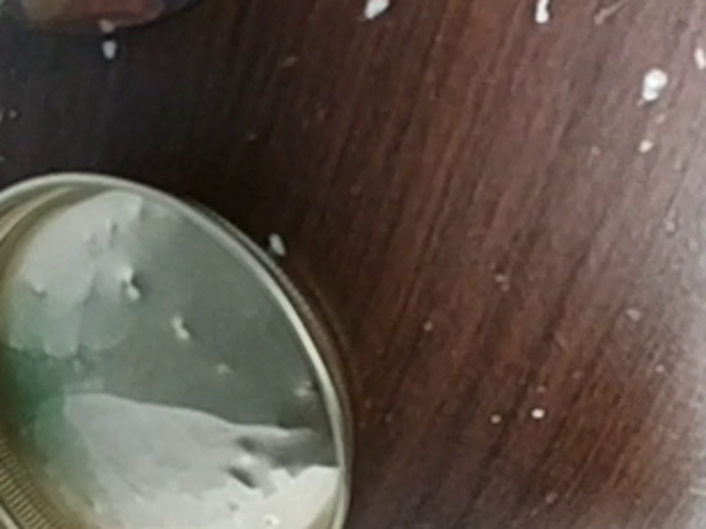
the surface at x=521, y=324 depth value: 11 cm
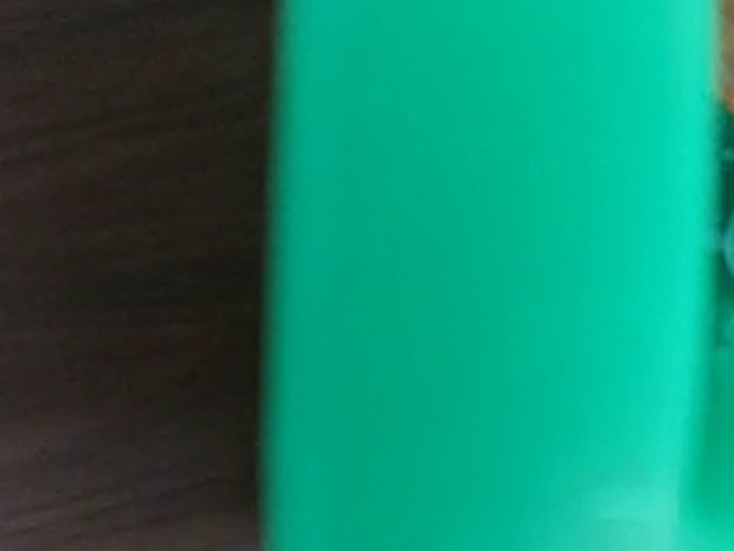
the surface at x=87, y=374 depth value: 15 cm
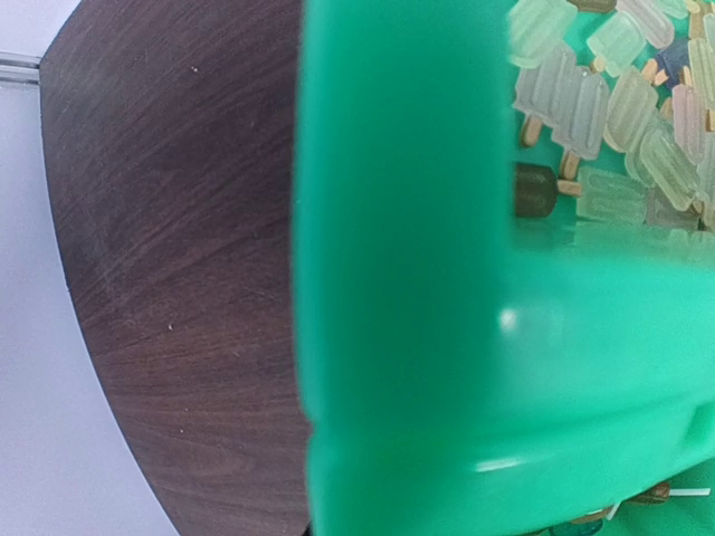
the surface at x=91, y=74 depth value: 22 cm
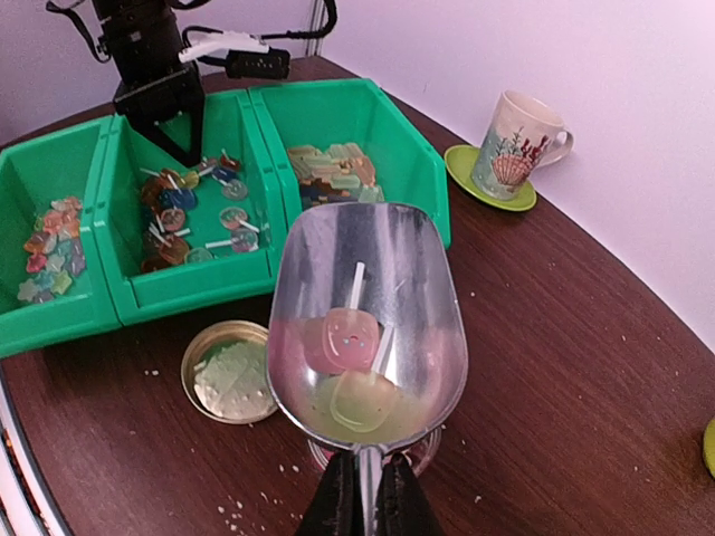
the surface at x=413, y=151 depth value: 29 cm
